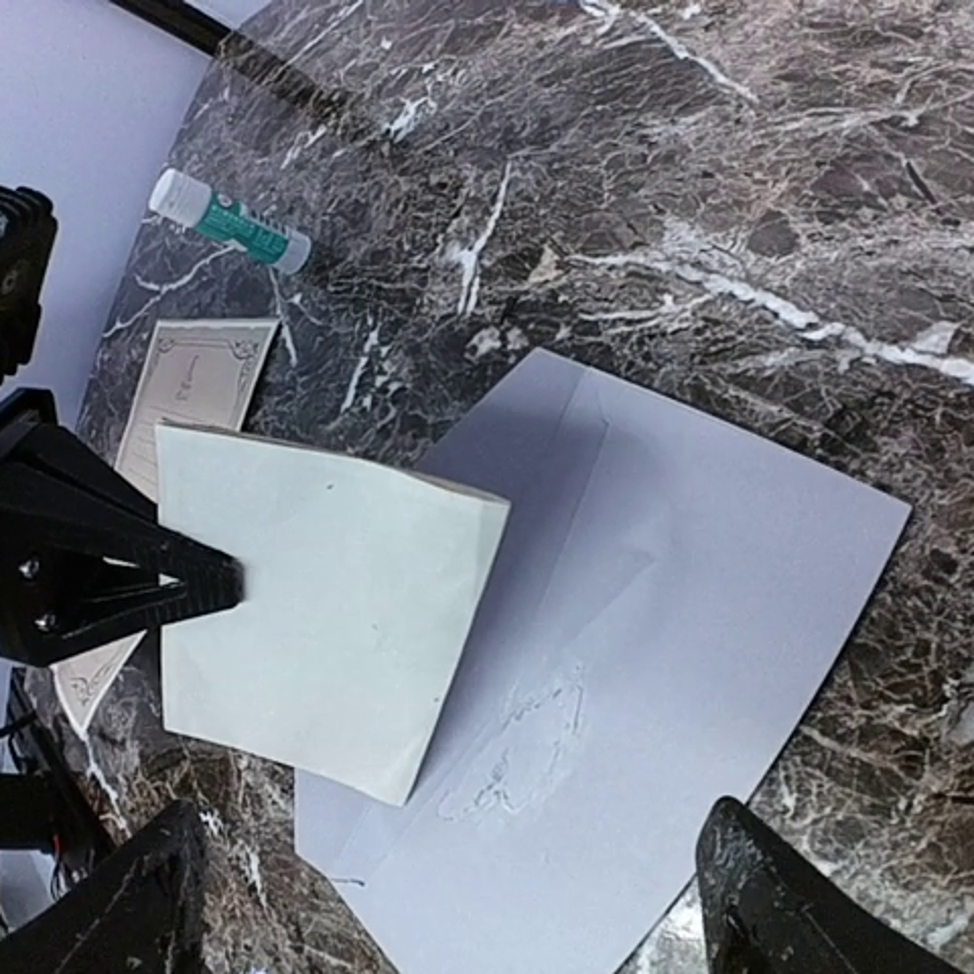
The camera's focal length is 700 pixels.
**Question:** If the right half of the photo were blacked out, could you still see the envelope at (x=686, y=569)?
**Answer:** no

**Question:** A person stands in front of the camera, facing it. Which of their hands, left or right, is farther from the envelope?
**Answer:** right

